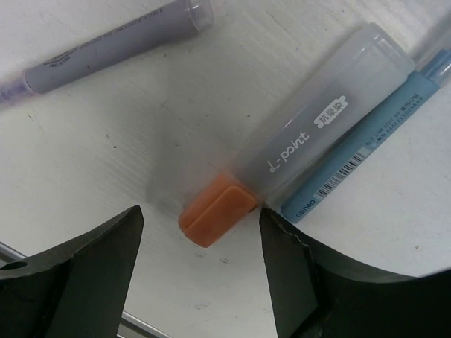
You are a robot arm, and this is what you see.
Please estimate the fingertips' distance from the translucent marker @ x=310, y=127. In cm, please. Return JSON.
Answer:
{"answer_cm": 7.0}
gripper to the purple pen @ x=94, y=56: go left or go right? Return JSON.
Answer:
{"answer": "left"}
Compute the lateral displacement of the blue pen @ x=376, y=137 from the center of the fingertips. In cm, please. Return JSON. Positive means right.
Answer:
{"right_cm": 6.7}
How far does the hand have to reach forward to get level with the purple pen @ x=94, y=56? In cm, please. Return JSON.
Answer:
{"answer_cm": 2.7}
